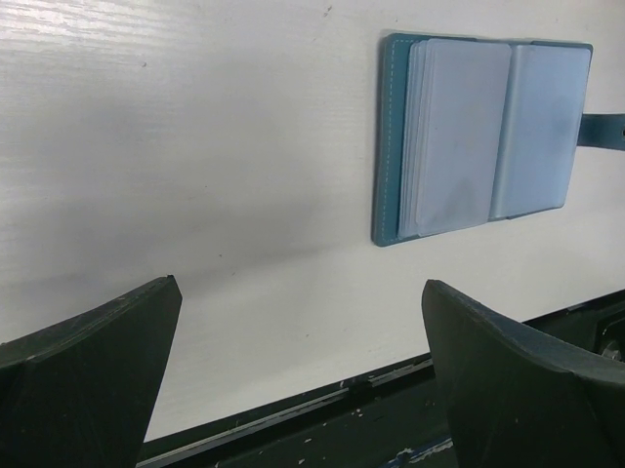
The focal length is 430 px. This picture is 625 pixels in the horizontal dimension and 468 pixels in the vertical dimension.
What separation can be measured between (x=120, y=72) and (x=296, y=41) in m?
0.070

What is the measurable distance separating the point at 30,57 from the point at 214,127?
2.50 inches

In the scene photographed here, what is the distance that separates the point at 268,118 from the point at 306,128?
0.73 inches

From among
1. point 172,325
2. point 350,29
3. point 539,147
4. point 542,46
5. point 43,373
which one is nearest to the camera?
point 43,373

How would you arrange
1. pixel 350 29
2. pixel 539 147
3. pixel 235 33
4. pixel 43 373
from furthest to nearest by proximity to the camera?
pixel 539 147
pixel 350 29
pixel 235 33
pixel 43 373

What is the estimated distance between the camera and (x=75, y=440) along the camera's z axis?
8.5 centimetres

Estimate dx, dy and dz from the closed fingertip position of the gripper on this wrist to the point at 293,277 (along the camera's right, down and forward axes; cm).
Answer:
(-0.6, 0.3, 6.1)

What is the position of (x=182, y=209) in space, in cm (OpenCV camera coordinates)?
(-5.3, -1.0, 17.4)

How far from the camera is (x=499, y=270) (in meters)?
0.289

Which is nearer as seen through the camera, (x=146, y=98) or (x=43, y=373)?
(x=43, y=373)

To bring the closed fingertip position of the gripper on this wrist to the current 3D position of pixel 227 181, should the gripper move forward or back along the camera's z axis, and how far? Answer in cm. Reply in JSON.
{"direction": "forward", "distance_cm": 3.0}

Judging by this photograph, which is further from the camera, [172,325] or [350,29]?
[350,29]

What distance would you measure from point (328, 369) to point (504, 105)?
0.175 m

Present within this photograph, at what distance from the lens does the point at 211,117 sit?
16.9 centimetres

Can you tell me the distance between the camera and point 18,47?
13.5 cm

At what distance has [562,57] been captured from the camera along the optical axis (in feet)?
0.783

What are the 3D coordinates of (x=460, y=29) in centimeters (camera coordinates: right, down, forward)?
(7.5, -10.4, 21.4)

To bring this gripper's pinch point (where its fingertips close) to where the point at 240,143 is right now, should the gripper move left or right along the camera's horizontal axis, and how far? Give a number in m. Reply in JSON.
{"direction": "left", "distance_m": 0.026}

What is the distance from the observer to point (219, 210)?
182 mm

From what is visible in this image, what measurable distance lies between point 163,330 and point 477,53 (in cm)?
19.0

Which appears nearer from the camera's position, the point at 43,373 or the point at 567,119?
the point at 43,373

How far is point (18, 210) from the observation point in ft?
0.483

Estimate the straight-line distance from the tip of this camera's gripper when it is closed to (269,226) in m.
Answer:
0.053

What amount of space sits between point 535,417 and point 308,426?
19.9 centimetres

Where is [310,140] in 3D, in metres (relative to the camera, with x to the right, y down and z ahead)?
(-0.001, -0.042, 0.193)

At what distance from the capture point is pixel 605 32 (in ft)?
0.879

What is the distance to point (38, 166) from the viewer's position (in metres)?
0.146
